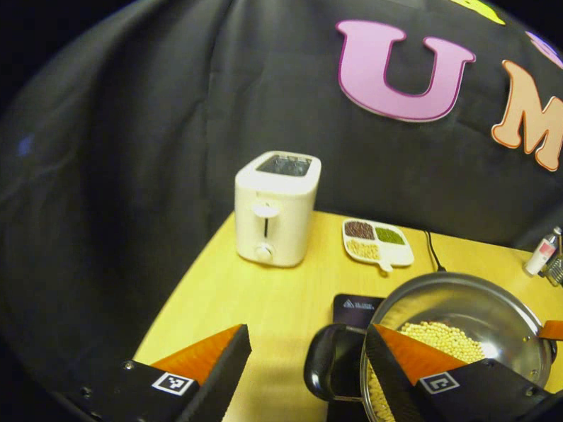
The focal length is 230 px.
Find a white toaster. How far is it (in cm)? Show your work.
Position in the image: (276, 180)
Endpoints: (234, 200), (312, 214)
Size in the image = sqrt((312 - 234)^2 + (214 - 200)^2) = 79 px
Real size: about 11.2 cm
Distance from the camera = focal length * real size / size in the image = 230 * 11.2 / 79 = 32.6 cm
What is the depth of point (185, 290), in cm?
28.0
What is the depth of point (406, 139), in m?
0.434
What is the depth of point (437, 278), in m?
0.221
